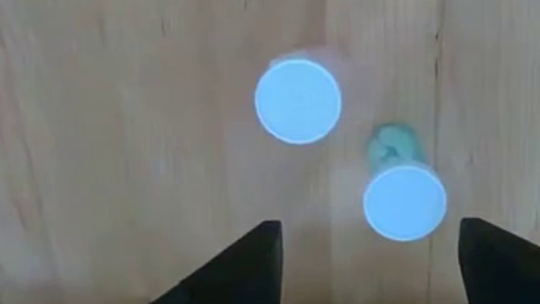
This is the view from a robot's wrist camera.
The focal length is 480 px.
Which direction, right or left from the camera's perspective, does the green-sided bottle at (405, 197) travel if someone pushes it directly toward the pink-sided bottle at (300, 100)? left
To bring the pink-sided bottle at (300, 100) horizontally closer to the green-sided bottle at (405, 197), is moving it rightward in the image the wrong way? no
